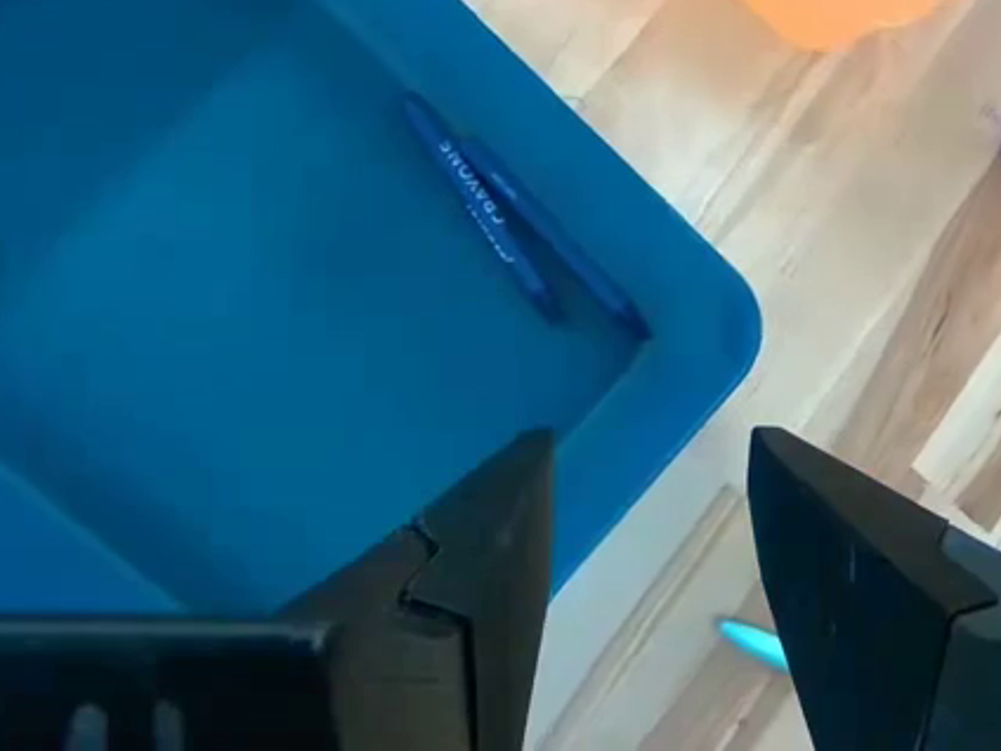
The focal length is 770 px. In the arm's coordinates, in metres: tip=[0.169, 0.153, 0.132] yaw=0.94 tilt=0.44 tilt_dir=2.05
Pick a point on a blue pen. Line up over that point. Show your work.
Blue pen: pixel (501, 234)
Going straight down, the gripper lands at: (536, 410)
Offset right in the image ~ -0.012 m
Offset up in the image ~ 0.058 m
Image right, in the arm's axes = (cos(yaw), sin(yaw)) = (cos(0.94), sin(0.94)) = (0.590, 0.808)
Image up, in the arm's axes = (-sin(yaw), cos(yaw)) = (-0.808, 0.590)
Move = offset right * image right + offset up * image up = -0.012 * (0.590, 0.808) + 0.058 * (-0.808, 0.590) = (-0.054, 0.025) m
New position = tip + move = (0.169, 0.153) + (-0.054, 0.025) = (0.115, 0.178) m
Distance to move = sqrt((-0.054)**2 + 0.025**2) = 0.060 m
Lined up before the move (within 0.02 m)? 0.060 >= 0.02, so no
